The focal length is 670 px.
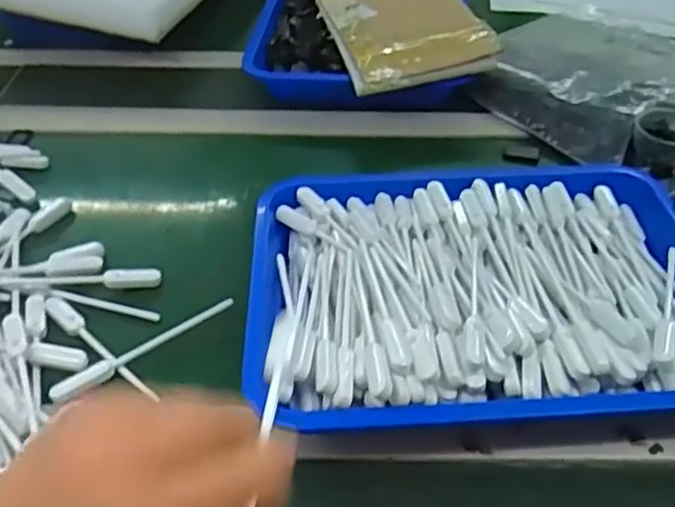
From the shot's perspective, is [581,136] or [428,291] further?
[581,136]

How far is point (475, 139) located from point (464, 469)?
0.390 metres

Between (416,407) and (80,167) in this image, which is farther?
(80,167)

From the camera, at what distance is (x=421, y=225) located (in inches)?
22.60

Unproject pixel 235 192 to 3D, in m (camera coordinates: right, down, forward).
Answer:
(-0.115, -0.069, 0.759)

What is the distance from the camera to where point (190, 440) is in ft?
0.824

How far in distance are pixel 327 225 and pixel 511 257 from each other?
15.9cm

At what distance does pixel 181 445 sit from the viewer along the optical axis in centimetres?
24.8

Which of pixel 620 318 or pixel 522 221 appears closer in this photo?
pixel 620 318

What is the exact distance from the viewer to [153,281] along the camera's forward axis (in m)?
0.573

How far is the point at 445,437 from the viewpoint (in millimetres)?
462

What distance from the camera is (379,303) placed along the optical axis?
49.5cm

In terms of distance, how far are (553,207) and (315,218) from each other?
21.2 centimetres

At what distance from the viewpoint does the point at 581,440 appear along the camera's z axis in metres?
0.459

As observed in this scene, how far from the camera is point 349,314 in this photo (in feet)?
1.612

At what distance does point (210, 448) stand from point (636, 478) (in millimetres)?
306

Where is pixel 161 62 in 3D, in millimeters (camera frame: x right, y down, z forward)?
(-221, -240, 843)

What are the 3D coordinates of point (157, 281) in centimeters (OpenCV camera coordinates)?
(-15.3, 2.4, 57.7)

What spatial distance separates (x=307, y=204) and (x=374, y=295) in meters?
0.131

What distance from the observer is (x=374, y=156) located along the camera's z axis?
772 mm

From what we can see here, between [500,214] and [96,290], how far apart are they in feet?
1.158

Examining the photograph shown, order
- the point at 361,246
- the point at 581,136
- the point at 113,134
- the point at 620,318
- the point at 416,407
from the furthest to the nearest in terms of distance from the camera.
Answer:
the point at 113,134 → the point at 581,136 → the point at 361,246 → the point at 620,318 → the point at 416,407

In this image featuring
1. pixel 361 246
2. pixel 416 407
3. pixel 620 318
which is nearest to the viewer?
pixel 416 407
